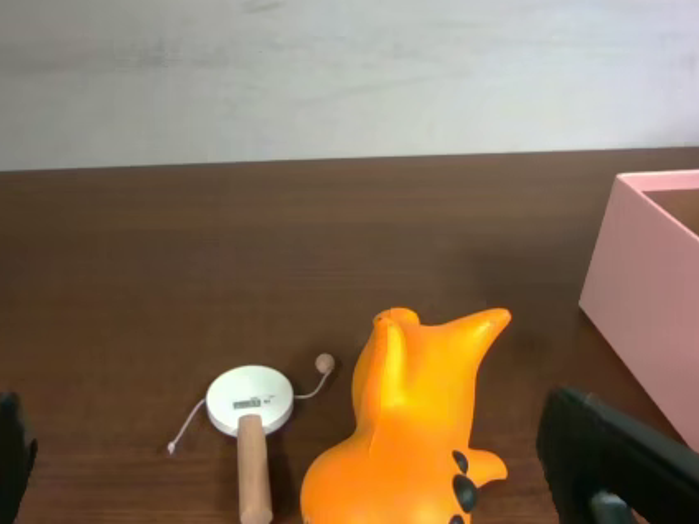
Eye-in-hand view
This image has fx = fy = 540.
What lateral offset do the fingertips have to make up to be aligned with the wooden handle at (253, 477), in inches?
0.7 inches left
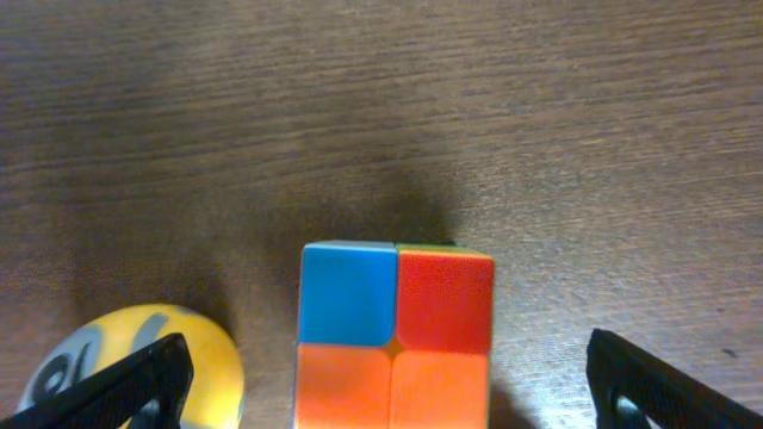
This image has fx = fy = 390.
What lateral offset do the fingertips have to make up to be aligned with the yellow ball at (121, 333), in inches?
2.8 inches left
